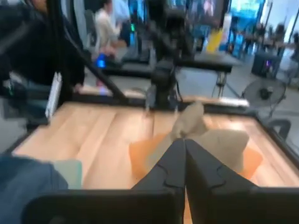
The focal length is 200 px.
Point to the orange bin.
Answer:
(251,158)

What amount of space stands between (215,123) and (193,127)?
304mm

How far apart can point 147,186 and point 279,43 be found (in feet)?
16.277

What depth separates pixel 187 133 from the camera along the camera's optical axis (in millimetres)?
404

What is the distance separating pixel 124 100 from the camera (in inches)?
30.18

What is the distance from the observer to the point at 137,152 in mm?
433

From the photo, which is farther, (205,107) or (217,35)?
(217,35)

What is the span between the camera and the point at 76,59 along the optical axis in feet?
2.346

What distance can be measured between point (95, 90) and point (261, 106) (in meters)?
2.356

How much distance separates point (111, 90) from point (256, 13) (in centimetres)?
477.0

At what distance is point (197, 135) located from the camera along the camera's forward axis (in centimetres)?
39.3

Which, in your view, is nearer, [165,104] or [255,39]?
[165,104]

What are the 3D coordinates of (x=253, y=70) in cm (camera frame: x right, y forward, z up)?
(215.9, 403.3, 86.3)

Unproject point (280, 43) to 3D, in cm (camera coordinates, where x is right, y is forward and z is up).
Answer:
(271.9, 395.6, 142.9)

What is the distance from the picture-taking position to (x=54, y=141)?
21.72 inches

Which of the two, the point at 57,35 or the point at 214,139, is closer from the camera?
the point at 214,139

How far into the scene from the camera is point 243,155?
0.435m

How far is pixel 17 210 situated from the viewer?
0.276 m
